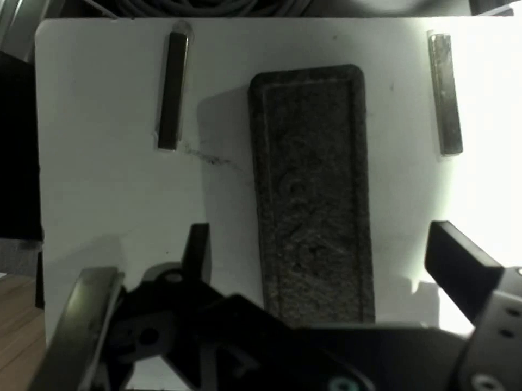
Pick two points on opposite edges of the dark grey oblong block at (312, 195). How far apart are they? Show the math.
True size ≈ 4.9 cm
Edge pixels: (256, 199), (368, 193)
Size in pixels = √((368 - 256)² + (199 - 193)²) = 112 px
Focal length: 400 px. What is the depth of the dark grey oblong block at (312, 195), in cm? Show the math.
Distance = focal length × true size / size in pixels = 400 × 4.9 / 112 = 17.5 cm
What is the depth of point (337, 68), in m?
0.171
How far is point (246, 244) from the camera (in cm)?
20.9
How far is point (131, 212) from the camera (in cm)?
21.3
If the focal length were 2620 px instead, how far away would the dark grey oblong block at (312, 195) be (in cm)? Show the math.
Distance = focal length × true size / size in pixels = 2620 × 4.9 / 112 = 114.6 cm
